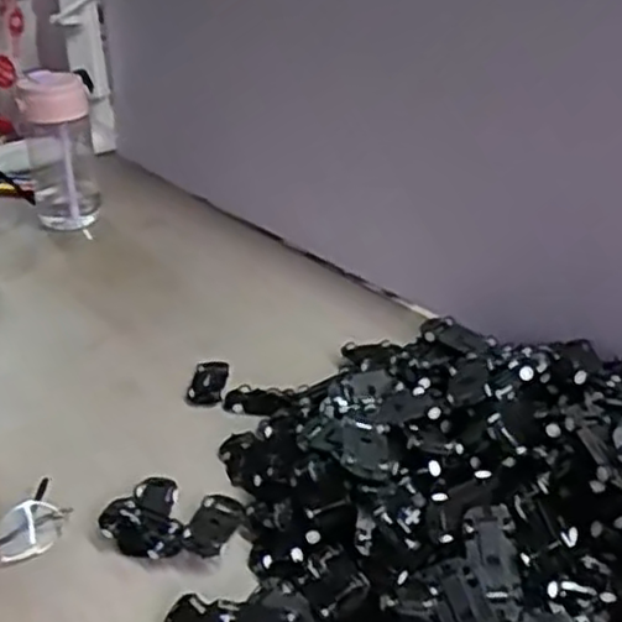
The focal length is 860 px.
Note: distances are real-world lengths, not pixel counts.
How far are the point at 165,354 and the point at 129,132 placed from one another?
25.17 inches

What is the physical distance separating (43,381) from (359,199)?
0.78m

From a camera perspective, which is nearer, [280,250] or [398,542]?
[398,542]

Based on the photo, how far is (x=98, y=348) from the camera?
2.808 ft

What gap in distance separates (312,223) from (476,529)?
1039 mm

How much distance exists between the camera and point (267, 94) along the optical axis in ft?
3.97

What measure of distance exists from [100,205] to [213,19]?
265 mm

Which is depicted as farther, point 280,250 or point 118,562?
point 280,250

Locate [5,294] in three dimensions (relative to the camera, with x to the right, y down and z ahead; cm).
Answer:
(-33.3, -1.8, 92.3)

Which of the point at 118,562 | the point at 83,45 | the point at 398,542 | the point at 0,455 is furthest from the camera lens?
the point at 83,45

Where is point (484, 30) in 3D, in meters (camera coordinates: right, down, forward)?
(0.231, -0.376, 1.172)

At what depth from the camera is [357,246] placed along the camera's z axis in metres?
1.55

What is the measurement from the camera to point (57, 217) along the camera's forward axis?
40.42 inches

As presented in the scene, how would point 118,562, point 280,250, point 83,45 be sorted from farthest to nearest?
point 83,45 > point 280,250 > point 118,562

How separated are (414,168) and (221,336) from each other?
68.4cm

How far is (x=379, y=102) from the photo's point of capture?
49.29 inches

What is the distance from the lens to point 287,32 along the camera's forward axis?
108.8cm

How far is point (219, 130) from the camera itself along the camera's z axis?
131.9 centimetres

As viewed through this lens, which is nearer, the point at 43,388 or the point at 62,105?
the point at 43,388

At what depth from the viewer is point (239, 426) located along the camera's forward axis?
2.298 feet

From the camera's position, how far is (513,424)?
1.895 ft

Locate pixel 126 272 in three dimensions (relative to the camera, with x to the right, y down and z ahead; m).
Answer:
(-0.203, -0.042, 0.943)

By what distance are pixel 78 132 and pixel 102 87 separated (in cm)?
17.3
